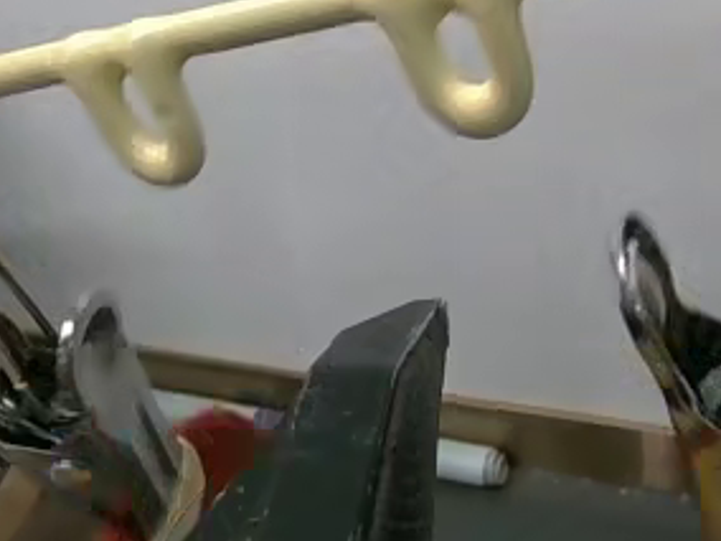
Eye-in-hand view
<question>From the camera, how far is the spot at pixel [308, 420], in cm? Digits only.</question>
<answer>7.9</answer>
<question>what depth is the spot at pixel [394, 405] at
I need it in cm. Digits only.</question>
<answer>8.0</answer>
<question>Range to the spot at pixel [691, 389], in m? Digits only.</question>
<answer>0.093</answer>
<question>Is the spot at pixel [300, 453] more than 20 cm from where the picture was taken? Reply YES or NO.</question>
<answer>NO</answer>
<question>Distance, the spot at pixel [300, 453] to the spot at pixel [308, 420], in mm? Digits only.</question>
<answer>4</answer>
